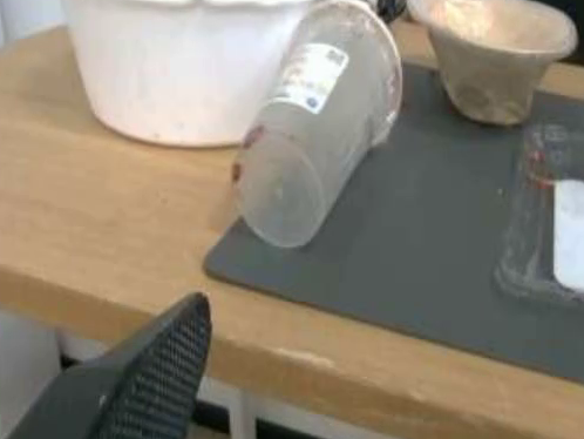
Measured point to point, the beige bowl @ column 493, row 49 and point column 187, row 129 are 23.9 cm apart.
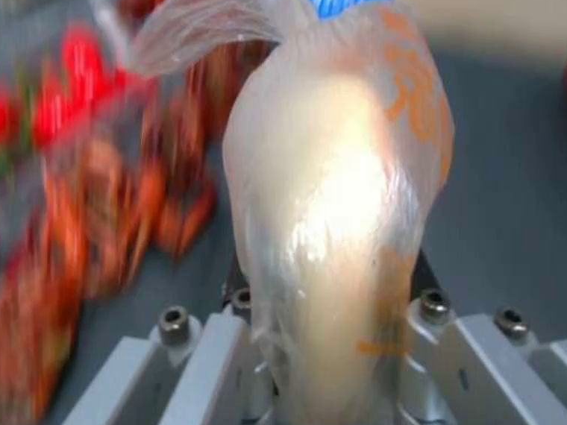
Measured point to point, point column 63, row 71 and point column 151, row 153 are 11.0 cm apart.
